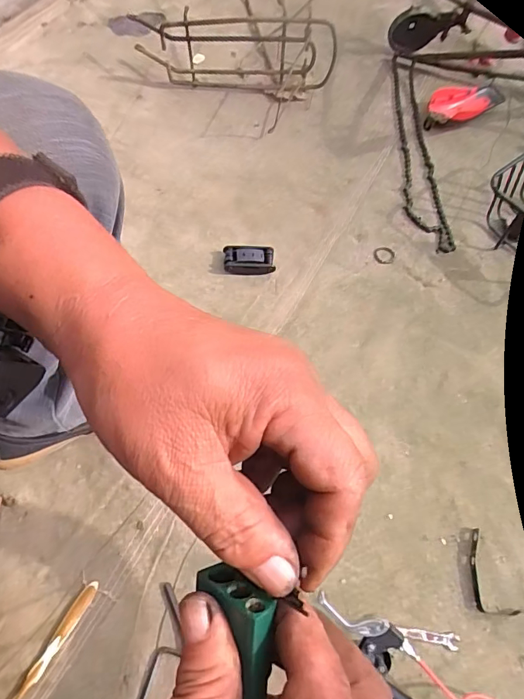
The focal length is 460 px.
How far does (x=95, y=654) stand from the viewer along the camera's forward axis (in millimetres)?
559

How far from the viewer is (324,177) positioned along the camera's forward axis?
852 mm

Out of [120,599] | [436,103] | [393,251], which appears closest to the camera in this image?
[120,599]

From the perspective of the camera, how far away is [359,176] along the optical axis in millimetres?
863

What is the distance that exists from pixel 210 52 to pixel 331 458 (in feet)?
3.219

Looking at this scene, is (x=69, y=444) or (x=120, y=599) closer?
(x=120, y=599)

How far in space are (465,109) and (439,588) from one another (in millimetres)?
849

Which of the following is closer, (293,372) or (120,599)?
(293,372)

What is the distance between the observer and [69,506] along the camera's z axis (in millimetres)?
630

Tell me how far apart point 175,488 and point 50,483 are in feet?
1.864

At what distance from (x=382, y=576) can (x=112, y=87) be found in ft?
3.232

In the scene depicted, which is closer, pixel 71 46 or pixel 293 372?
pixel 293 372

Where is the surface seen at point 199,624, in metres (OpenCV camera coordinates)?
(-0.023, 0.099, 0.168)

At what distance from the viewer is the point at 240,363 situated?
160mm

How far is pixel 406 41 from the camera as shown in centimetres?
93.2

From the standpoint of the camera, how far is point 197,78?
931 millimetres

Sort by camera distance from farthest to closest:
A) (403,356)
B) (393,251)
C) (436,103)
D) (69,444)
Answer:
(436,103)
(393,251)
(403,356)
(69,444)

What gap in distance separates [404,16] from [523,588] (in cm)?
99.4

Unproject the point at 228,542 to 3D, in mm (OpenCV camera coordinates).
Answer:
(-11, 65, 157)

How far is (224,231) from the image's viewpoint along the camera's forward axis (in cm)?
82.3

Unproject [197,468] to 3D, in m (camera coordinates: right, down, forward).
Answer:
(-0.021, 0.040, 0.155)

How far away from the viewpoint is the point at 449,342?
747 millimetres

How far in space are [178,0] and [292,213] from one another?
1.923 feet
